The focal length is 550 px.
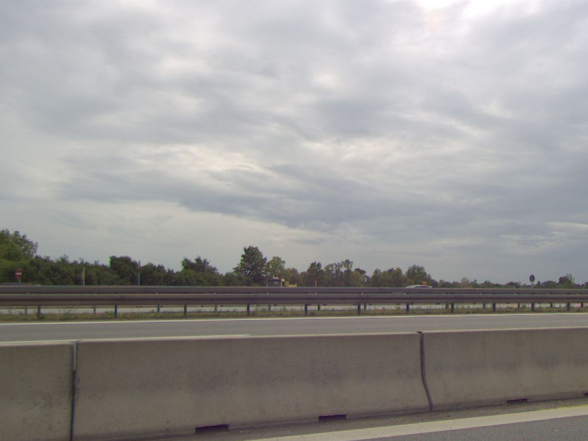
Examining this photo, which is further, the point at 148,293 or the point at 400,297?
the point at 400,297

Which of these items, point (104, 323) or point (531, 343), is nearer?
point (531, 343)

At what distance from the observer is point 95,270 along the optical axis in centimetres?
5738

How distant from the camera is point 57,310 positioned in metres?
18.5

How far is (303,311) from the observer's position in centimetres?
1848

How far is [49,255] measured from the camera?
182 ft

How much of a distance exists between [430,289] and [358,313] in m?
6.93

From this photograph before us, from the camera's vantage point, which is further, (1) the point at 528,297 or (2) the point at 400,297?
(1) the point at 528,297

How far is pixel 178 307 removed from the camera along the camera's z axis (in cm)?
2107

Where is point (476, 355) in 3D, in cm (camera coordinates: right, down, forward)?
(215, 152, 624)

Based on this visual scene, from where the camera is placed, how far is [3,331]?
41.3 feet

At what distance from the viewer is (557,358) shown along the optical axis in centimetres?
656

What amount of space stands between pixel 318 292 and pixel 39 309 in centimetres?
943

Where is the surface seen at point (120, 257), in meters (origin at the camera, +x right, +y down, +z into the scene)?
(-17.95, 3.88, 59.95)

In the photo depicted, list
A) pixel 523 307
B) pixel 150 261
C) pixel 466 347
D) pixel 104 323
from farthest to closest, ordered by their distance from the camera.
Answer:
pixel 150 261 > pixel 523 307 > pixel 104 323 > pixel 466 347

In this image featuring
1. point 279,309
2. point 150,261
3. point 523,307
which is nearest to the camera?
point 279,309

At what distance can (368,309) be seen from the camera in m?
19.7

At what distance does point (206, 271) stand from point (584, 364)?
66502 mm

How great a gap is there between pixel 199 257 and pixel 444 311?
62.4m

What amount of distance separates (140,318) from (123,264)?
4566 centimetres

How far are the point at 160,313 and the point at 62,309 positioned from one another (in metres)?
2.68

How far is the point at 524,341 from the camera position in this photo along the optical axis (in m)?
6.44

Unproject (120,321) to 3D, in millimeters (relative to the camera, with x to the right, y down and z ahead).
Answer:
(-4463, 2551, 14825)
